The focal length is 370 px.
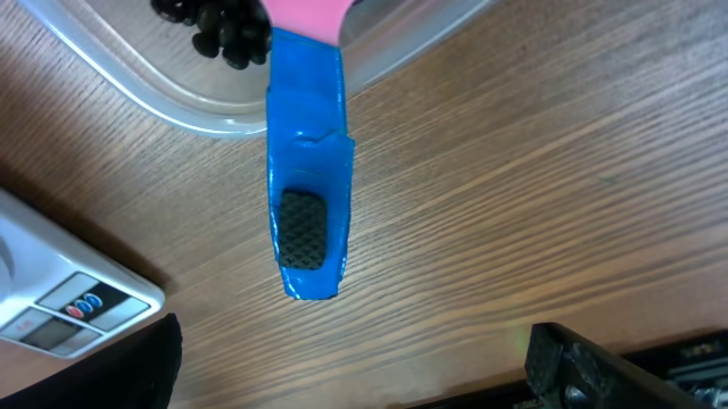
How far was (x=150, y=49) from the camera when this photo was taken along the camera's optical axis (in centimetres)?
17.3

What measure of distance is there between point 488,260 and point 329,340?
0.15 metres

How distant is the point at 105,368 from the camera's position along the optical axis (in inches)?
2.66

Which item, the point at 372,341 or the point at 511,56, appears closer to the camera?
the point at 511,56

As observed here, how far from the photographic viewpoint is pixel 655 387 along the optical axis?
62 millimetres

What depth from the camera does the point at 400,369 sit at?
0.34 m

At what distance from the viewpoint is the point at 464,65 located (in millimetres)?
170

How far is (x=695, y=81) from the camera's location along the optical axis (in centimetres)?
16.8

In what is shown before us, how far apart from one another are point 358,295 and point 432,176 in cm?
11.6

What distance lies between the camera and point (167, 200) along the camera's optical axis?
0.23m

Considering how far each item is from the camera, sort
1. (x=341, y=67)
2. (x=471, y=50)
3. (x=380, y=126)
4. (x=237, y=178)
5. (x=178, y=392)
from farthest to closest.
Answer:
(x=178, y=392) > (x=237, y=178) > (x=380, y=126) > (x=471, y=50) > (x=341, y=67)

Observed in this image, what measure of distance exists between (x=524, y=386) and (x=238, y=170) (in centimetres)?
32.6

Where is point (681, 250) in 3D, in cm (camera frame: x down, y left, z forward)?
(3.0, -20.3, 23.1)

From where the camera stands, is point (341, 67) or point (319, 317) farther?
point (319, 317)

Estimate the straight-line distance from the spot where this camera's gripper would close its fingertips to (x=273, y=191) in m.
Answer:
0.05

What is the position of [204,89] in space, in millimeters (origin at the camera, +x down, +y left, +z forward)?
(-57, 78, 184)

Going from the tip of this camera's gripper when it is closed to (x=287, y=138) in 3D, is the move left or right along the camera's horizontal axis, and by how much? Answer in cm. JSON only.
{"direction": "left", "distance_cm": 1.9}

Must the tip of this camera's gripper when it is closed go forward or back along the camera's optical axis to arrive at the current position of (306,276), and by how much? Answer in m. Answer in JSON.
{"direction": "forward", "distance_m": 0.021}

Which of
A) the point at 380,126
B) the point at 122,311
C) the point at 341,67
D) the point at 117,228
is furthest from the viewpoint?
the point at 122,311

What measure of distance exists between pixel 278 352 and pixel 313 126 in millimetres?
289

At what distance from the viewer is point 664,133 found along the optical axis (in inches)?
7.25

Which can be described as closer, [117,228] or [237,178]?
[237,178]

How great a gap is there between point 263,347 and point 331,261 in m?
0.26

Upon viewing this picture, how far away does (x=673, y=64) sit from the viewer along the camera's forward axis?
0.16 m

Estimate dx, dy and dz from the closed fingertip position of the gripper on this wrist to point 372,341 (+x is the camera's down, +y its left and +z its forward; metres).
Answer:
(0.082, -0.011, 0.218)

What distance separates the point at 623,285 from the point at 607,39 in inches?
6.94

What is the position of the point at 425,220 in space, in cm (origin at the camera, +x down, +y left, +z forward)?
(1.1, -4.1, 22.8)
